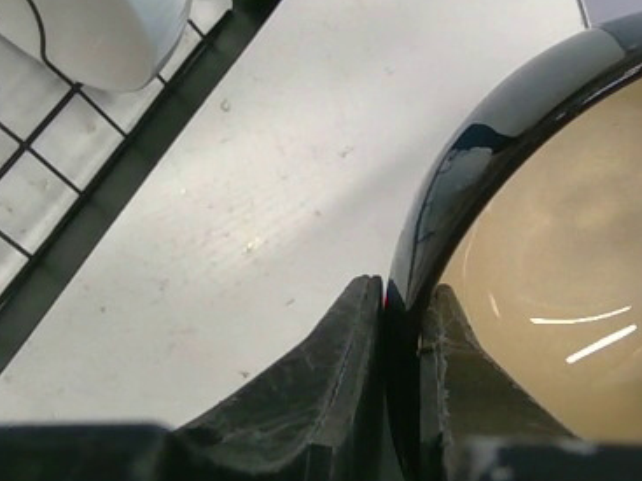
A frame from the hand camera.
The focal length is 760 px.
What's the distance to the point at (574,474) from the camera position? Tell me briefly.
I'd say 3.1 cm.
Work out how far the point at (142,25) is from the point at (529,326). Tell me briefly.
I'd say 19.0 cm.
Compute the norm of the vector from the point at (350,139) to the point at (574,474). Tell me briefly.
They're about 47.1 cm apart.
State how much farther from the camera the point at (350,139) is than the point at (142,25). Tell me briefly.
21.3 cm farther.
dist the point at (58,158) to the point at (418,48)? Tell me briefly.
It comes to 27.1 cm.
